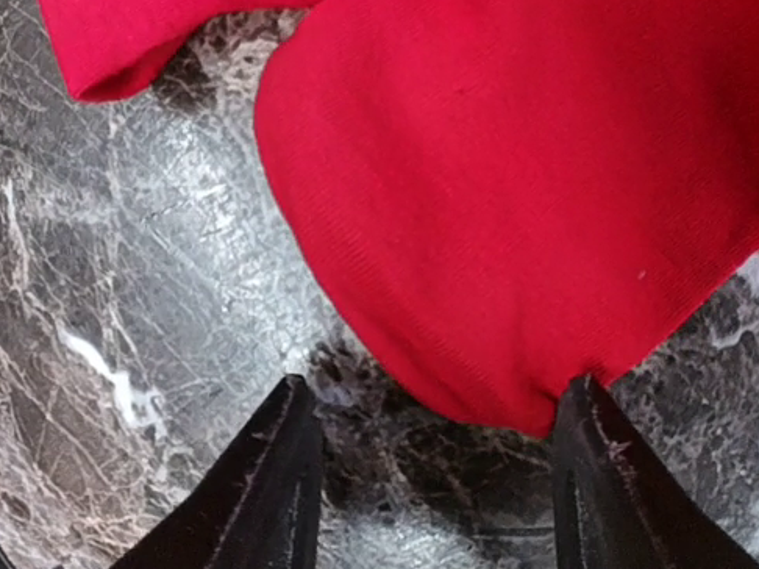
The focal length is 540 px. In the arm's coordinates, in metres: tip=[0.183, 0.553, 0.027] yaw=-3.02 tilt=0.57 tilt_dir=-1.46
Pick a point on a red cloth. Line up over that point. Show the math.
Red cloth: at (589, 67)
Going straight down, the gripper lands at: (439, 392)
Offset right in the picture ~ 0.023 m
Offset up in the picture ~ 0.054 m
Picture right, in the arm's axes = (cos(yaw), sin(yaw)) = (cos(-3.02), sin(-3.02)) = (-0.993, -0.121)
Picture up, in the arm's axes = (-sin(yaw), cos(yaw)) = (0.121, -0.993)
Move = offset right * picture right + offset up * picture up = 0.023 * (-0.993, -0.121) + 0.054 * (0.121, -0.993) = (-0.016, -0.056) m
Goal = tip + move = (0.183, 0.553) + (-0.016, -0.056) = (0.167, 0.497) m
Distance to move = sqrt((-0.016)**2 + (-0.056)**2) = 0.058 m
Lined up before the move (within 0.02 m)? 0.058 >= 0.02, so no
